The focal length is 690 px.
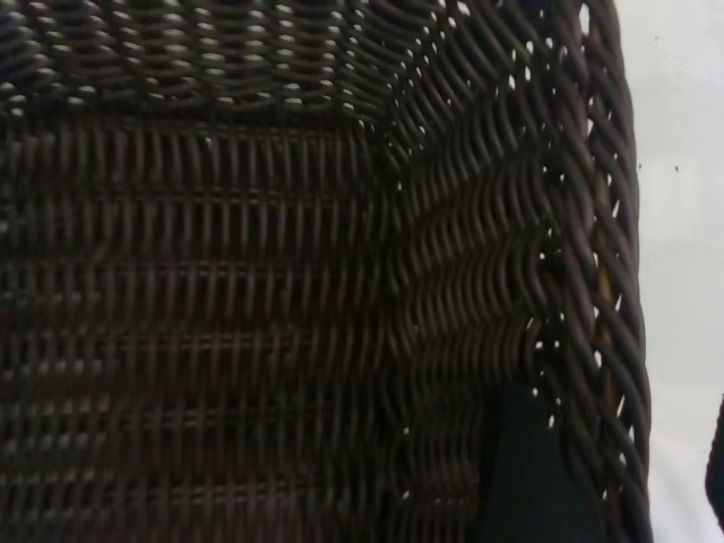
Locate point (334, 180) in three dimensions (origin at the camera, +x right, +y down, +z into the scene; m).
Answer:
(-0.013, -0.038, 0.260)

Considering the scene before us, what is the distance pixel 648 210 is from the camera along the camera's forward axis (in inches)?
12.28

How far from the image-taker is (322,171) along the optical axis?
26.0cm

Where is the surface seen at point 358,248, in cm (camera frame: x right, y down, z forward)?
(-0.4, -1.2, 25.7)

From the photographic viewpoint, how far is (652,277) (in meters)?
0.305

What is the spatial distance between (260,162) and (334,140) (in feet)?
0.095

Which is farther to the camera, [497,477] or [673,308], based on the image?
[673,308]

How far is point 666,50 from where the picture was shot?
33.3cm

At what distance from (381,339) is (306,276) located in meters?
0.036

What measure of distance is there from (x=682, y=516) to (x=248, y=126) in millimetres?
233

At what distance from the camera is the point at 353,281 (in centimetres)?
25.5

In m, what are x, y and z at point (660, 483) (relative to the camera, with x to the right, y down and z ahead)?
(0.119, 0.084, 0.287)

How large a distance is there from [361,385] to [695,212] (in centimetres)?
17.8

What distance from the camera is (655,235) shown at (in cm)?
31.0

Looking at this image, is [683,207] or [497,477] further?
[683,207]

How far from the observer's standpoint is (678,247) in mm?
311

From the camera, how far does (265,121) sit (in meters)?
0.259

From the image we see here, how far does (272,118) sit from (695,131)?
0.199 meters

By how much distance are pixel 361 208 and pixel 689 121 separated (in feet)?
0.566

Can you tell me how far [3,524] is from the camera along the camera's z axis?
0.219m
